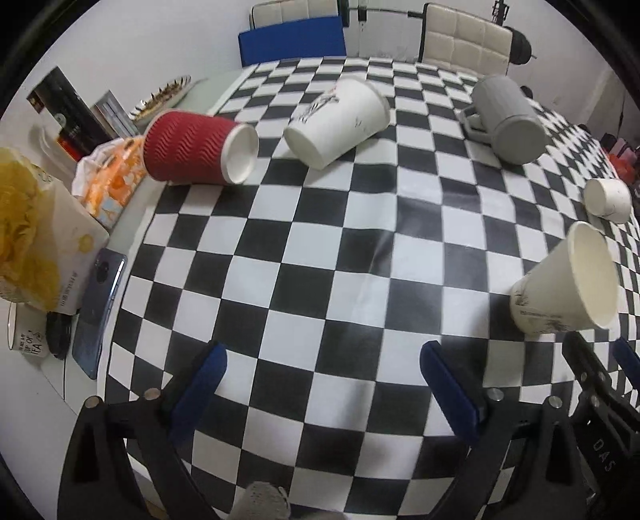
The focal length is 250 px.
distance from camera to point 237,129 (cm)? Just the number.
19.1
What depth would a depth sensor at the camera report for point 365,248 (cm)? Just the number.
20.0
Find the distance between point 503,218 and the camera. In cm, please. Just the number.
19.7
Tell me the distance between the camera and point 117,340. In cm, please. Just the number.
19.1
What depth would a depth sensor at the camera report for point 367,90 (cm)? Just the number.
18.8
What distance separates point 246,228 from the camera (cm)? Just the number.
21.9
Need depth of point 225,148 from the camera. In cm, please. Just the number.
18.8
